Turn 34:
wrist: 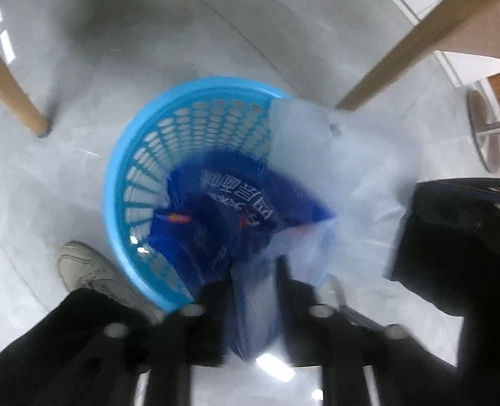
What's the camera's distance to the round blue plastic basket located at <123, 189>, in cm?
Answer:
~22.2cm.
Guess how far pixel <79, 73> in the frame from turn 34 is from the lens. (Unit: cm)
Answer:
~38.1cm.
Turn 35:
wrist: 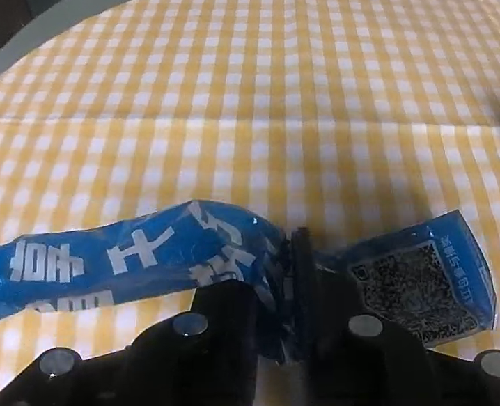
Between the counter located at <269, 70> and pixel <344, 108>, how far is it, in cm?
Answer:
~6.2cm.
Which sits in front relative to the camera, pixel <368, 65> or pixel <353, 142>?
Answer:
Pixel <353, 142>.
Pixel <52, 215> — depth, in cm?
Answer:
~22.7cm.
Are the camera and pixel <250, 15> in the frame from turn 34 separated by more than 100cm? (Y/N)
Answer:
N.
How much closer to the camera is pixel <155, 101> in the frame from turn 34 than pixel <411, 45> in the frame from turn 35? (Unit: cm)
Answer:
10.3cm.
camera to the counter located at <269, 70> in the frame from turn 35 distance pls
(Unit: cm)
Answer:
~29.3cm.
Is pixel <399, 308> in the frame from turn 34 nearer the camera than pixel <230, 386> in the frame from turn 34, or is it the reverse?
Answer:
Pixel <230, 386> in the frame from turn 34.
